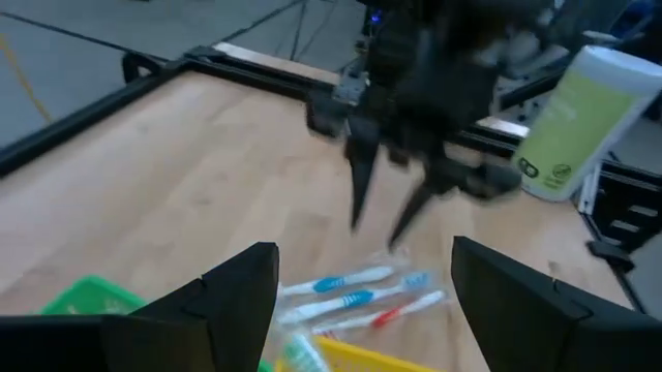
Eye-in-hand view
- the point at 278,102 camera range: 605 mm.
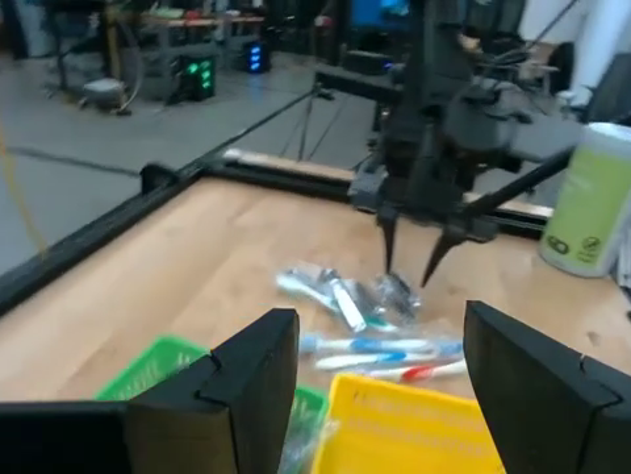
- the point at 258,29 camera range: 5854 mm.
